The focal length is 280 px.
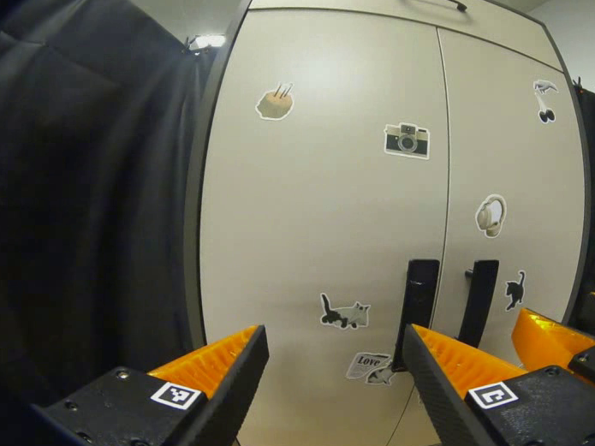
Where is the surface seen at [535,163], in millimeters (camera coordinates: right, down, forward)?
(274, -77, 222)

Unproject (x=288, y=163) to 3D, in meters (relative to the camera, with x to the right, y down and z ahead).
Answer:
(-0.010, -0.063, 0.249)

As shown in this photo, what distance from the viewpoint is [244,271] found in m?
0.257

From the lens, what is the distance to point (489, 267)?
0.199 m

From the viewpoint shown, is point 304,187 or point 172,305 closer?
point 304,187

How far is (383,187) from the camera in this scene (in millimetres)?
244

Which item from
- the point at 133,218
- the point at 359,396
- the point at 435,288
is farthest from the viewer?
the point at 133,218

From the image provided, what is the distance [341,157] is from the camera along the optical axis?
9.68 inches

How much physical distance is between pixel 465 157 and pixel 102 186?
707mm

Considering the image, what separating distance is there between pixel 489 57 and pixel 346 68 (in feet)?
0.641

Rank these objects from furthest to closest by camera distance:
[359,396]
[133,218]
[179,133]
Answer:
1. [179,133]
2. [133,218]
3. [359,396]

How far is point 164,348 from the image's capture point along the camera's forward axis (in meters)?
0.672

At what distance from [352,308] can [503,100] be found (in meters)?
0.320

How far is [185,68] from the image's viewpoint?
76.7cm

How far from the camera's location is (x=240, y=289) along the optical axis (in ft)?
0.848

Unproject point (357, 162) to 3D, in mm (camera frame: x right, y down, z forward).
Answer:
(55, -65, 245)

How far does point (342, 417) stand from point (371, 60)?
487 millimetres

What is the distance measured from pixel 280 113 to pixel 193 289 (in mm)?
214

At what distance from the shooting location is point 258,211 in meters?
0.253

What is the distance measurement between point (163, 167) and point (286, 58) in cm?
58.1

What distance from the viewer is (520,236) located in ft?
0.755

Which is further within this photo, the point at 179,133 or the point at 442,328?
the point at 179,133

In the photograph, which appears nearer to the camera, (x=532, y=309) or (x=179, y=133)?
(x=532, y=309)
